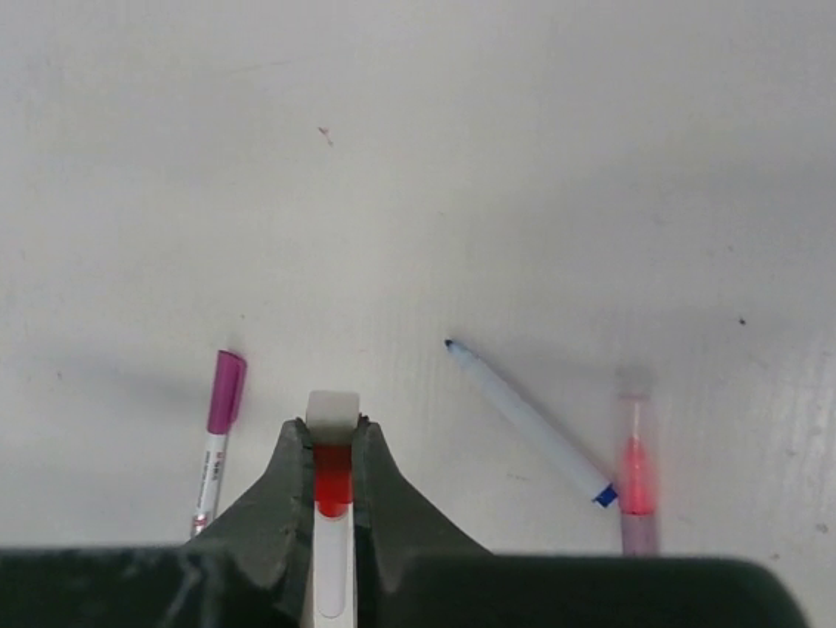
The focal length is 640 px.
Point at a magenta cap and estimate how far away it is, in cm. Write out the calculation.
Position in the image: (231, 365)
Opposite edges: (220, 433), (233, 353)
Span in the image = sqrt((233 - 220)**2 + (433 - 353)**2) = 81 px
Real span ~ 4.1 cm
Distance = focal length * real span / span in the image = 640 * 4.1 / 81 = 32.4 cm
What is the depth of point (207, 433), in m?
0.336
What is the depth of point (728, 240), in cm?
21.0
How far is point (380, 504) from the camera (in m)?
0.094
